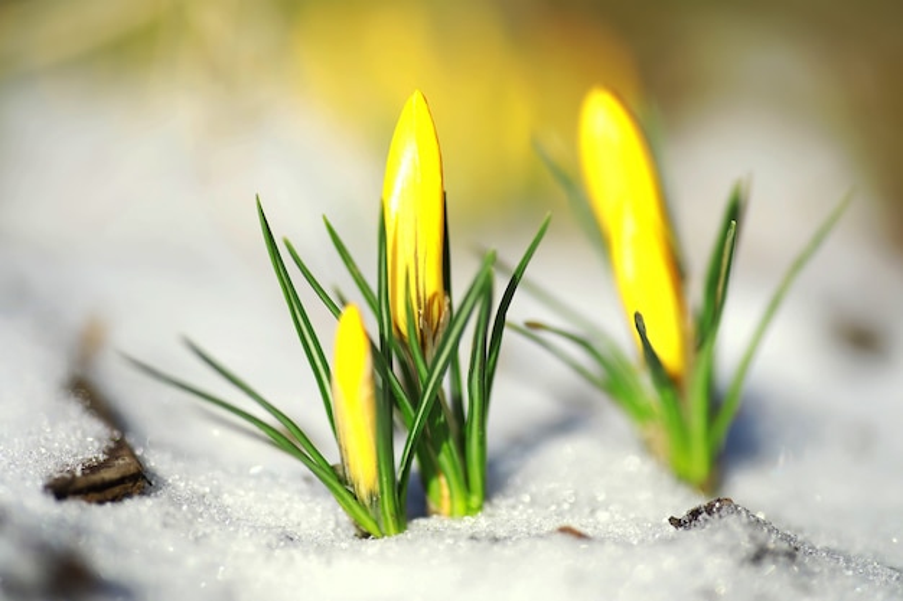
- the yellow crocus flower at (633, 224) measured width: 0.013 m
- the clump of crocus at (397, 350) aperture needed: 0.079 m
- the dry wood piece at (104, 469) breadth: 0.017 m
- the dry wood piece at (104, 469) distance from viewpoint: 0.258 m
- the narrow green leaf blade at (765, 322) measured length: 0.060 m
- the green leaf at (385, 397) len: 0.057 m
